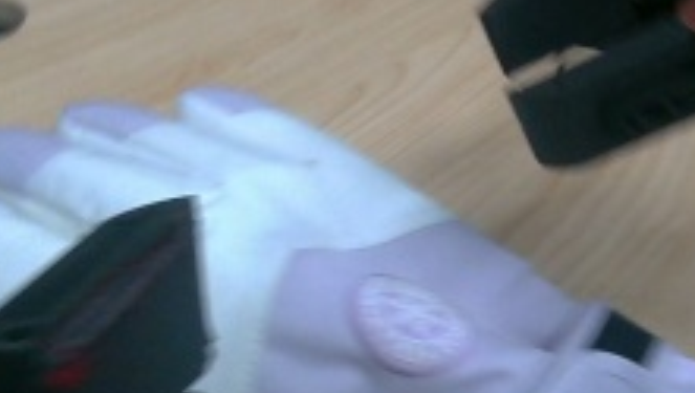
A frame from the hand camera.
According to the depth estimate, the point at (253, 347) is six inches from the camera.
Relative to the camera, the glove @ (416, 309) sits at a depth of six inches.
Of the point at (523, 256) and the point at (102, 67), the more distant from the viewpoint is the point at (102, 67).
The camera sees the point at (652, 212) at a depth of twelve inches.
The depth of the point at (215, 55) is fourteen inches.
